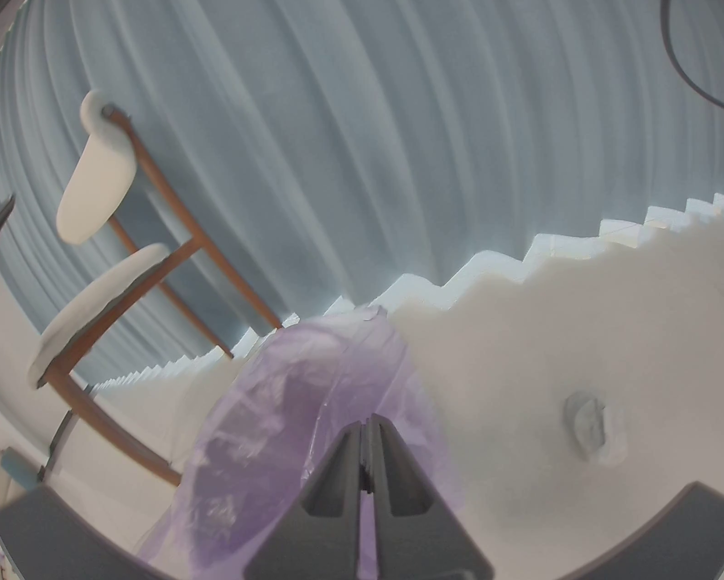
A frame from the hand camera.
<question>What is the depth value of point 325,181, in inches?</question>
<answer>18.5 in.</answer>
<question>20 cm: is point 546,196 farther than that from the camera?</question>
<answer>Yep.</answer>
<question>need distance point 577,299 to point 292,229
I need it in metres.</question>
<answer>0.670 m.</answer>
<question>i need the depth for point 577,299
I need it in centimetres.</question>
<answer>37.2 cm.</answer>
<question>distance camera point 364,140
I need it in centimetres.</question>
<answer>44.6 cm.</answer>
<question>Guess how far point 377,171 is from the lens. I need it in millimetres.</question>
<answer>480 mm.</answer>
